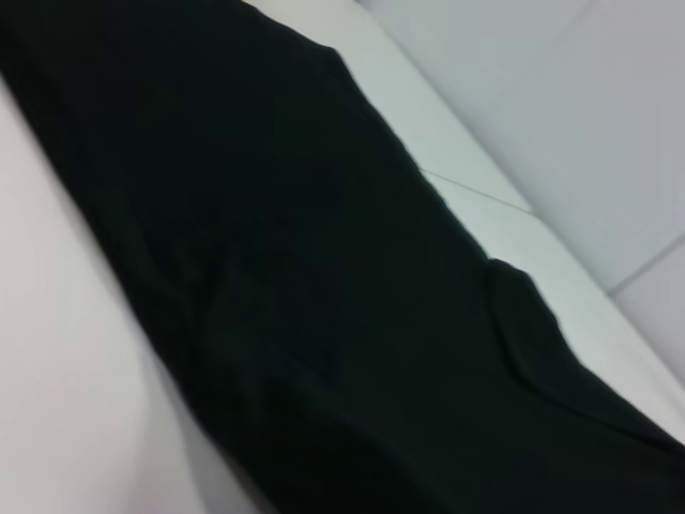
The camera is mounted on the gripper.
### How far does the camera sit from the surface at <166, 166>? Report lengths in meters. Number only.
0.394

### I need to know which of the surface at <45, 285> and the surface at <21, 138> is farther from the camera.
surface at <21, 138>

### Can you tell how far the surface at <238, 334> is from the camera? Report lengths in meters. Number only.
0.320

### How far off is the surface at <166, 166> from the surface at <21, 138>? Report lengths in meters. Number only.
0.084

